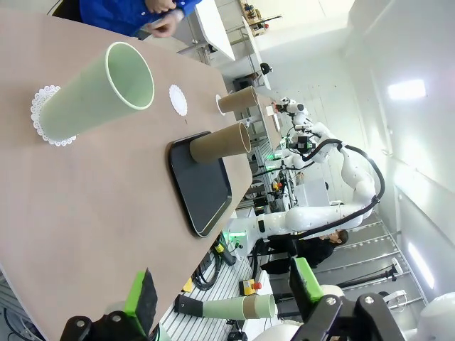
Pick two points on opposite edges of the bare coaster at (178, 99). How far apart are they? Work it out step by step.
True size ≈ 10.1 cm
Edge pixels: (171, 84), (185, 116)
Apparent size = sqrt((185 - 171)^2 + (116 - 84)^2) = 35 px
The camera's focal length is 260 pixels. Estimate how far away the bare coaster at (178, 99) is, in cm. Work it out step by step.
Distance = focal length * true size / apparent size = 260 * 10.1 / 35 = 75.0 cm
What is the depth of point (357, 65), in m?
4.080
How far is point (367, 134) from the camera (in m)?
4.404
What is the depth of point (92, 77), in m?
0.233
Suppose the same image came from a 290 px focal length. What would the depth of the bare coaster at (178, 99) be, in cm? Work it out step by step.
Distance = focal length * true size / apparent size = 290 * 10.1 / 35 = 83.7 cm
